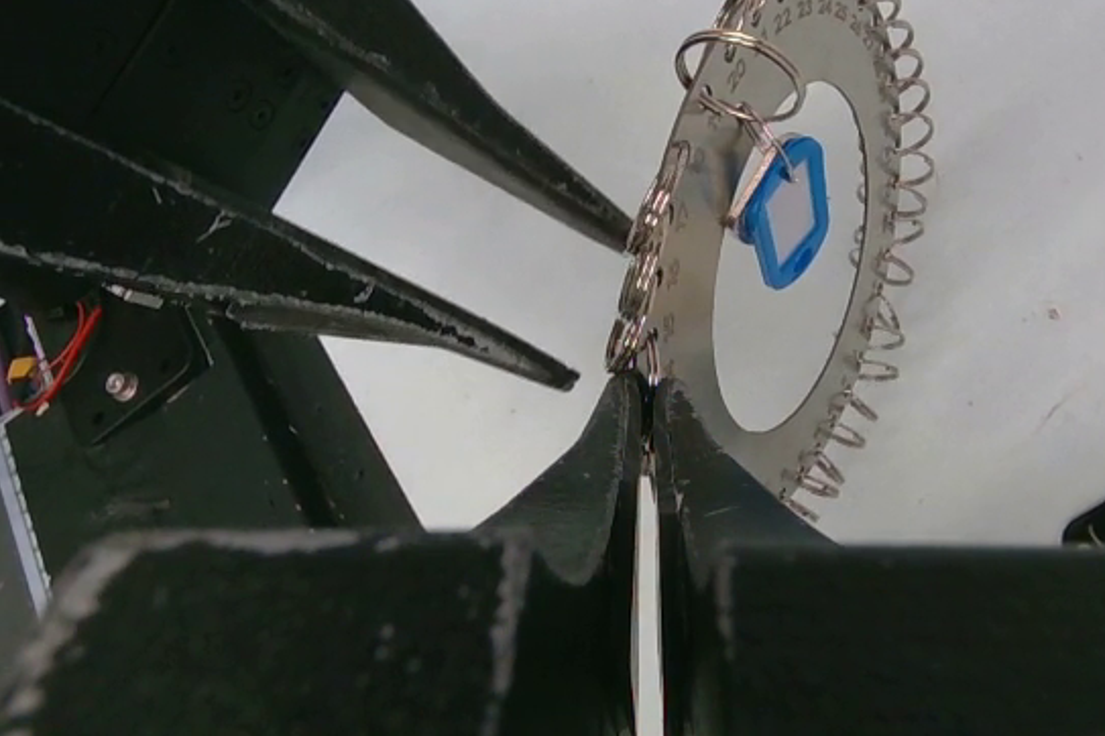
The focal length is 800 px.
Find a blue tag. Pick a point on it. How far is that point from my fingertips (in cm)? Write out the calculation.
Where the fingertips would meet: at (649, 396), depth ≈ 14.9 cm
Blue tag: at (784, 200), depth ≈ 17.2 cm
Forward = object depth − fingertip depth = 17.2 − 14.9 = 2.3 cm
Right of the fingertips ≈ 2.9 cm
Down from the fingertips ≈ -4.0 cm
Total distance = √(forward² + right² + down²) = √(2.3² + 2.9² + (-4.0)²) = 5.4 cm
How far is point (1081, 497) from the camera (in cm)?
27.4
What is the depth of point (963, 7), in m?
0.35
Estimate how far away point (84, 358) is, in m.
0.39
